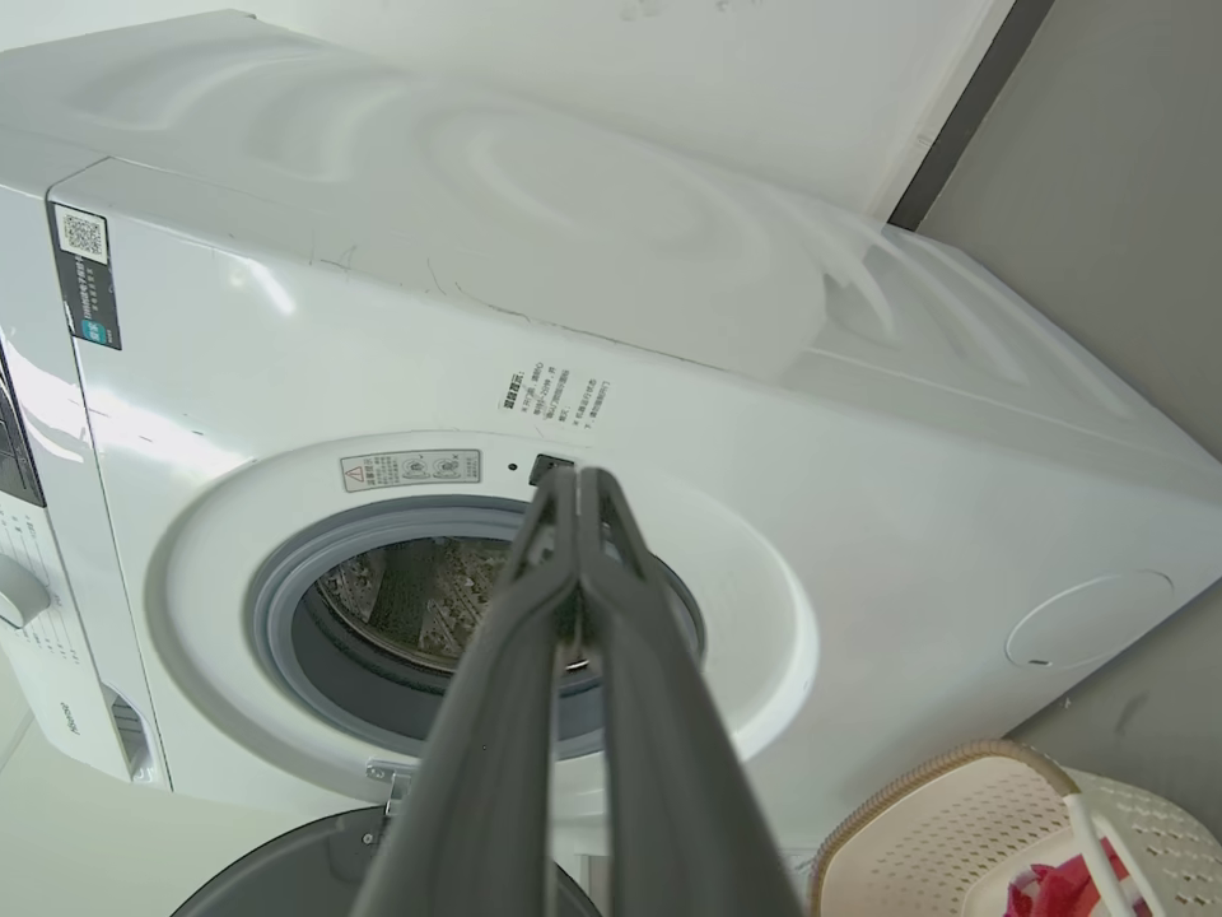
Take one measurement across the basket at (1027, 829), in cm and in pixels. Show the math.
Physical span ≈ 24.7 cm
Endpoints: (838, 829), (1204, 829)
Apparent span = 1204 - 838 = 366 px
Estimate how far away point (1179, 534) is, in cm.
37.9
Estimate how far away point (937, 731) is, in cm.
52.2
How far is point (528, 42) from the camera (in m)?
0.713
